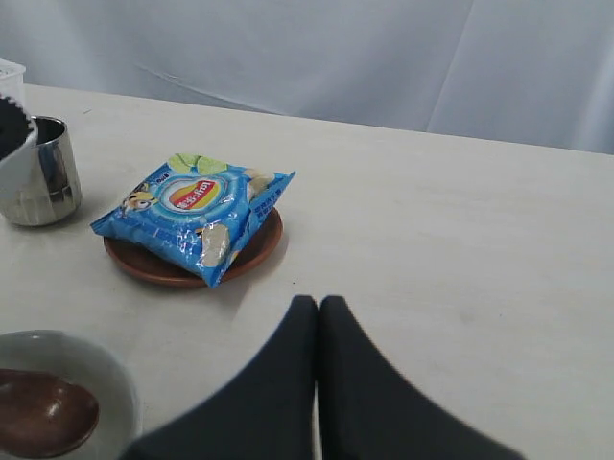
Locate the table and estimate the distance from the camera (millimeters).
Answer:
[460,241], 477 millimeters

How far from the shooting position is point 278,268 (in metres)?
0.418

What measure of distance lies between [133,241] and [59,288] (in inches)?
2.72

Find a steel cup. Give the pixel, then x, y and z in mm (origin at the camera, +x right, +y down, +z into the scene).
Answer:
[43, 172], at (-231, -33, 421)

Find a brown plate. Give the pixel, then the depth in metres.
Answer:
(247, 257), 0.412 metres

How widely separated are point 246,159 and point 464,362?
358mm

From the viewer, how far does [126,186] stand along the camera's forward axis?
52.2 cm

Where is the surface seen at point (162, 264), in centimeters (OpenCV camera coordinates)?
(-12.0, 4.5, 39.8)

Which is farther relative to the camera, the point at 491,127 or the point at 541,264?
the point at 491,127

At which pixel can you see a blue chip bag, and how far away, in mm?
(196,217), 390 mm

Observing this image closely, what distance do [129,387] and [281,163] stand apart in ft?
1.220

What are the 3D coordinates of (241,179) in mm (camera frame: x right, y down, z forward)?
(-58, -28, 427)

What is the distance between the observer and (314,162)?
59.8cm

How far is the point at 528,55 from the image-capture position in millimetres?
825

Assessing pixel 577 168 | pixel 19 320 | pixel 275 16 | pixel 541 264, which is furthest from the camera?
pixel 275 16

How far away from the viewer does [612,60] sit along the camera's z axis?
80.9 cm

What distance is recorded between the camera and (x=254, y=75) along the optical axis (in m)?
0.917

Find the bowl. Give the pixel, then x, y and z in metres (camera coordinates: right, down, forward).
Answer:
(109, 379), at (-0.111, 0.095, 0.270)

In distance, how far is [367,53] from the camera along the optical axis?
2.812 ft

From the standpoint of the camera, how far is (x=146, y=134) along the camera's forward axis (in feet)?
2.082

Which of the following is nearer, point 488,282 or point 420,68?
point 488,282

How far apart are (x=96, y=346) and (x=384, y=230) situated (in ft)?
0.964
